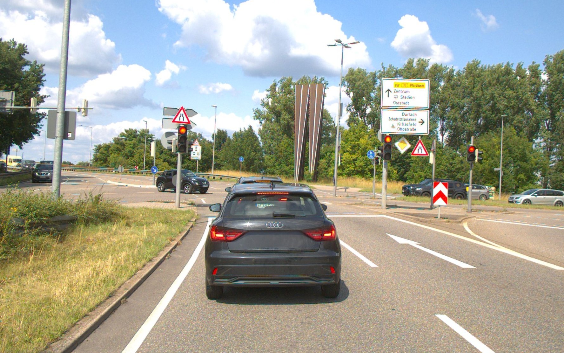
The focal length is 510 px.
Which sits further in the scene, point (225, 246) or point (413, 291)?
point (413, 291)

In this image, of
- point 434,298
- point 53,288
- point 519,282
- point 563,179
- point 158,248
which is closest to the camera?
point 53,288

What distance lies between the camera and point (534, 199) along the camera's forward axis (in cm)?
4019

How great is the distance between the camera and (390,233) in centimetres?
1360

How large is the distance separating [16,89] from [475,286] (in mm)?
44352

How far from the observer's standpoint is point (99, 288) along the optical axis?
6345mm

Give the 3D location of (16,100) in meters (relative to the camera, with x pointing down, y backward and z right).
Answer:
(-5.97, -42.18, -21.95)

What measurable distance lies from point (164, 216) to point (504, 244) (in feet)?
32.5

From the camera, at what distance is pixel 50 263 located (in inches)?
291

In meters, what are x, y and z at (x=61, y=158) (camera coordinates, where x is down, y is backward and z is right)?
(-0.36, -11.09, -4.78)

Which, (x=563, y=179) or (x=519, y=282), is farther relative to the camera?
(x=563, y=179)

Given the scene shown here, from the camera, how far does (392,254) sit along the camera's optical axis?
10306 mm

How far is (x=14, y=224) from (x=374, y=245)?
7228mm

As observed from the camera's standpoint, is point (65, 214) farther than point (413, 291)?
Yes

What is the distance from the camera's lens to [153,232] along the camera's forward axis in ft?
39.8

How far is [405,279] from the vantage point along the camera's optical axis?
7.79 m

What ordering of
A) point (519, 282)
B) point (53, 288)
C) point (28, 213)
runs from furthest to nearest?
point (28, 213), point (519, 282), point (53, 288)

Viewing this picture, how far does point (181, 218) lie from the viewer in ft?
53.4

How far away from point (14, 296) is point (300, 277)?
3.14 m

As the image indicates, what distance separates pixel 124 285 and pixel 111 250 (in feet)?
8.35

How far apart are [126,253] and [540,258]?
310 inches

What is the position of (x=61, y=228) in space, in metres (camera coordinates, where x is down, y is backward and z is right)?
(1.01, -10.33, -4.45)

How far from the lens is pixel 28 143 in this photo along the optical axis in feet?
192
